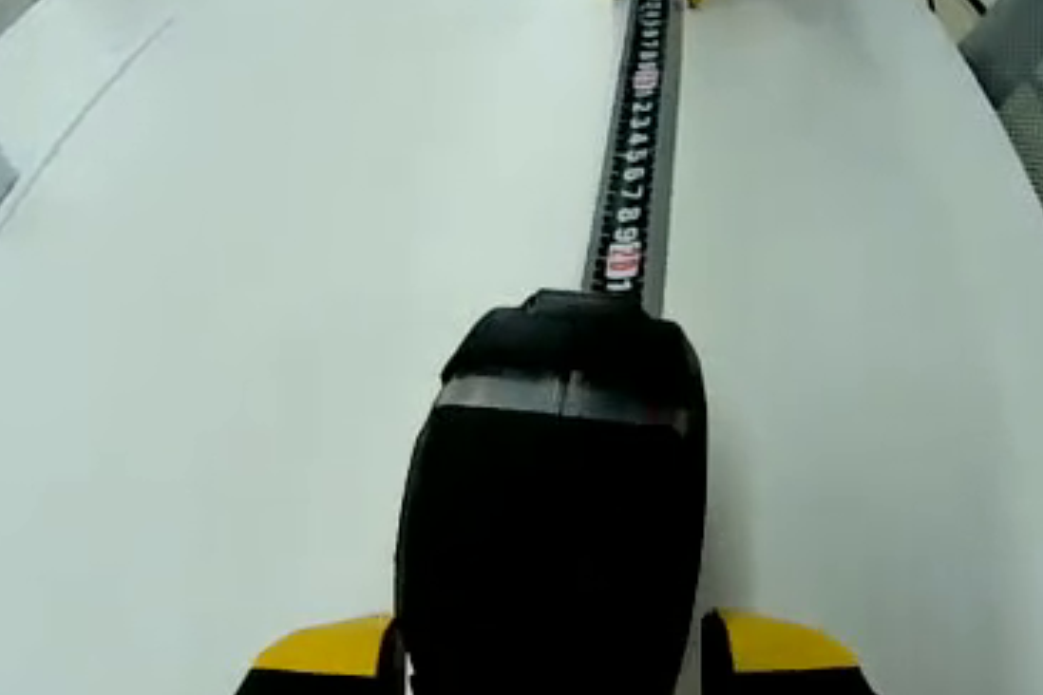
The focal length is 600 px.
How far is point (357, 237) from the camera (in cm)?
21.5
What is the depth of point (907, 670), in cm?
12.6
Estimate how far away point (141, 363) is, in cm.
19.1
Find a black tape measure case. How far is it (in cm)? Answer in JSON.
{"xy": [548, 548], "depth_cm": 6.9}
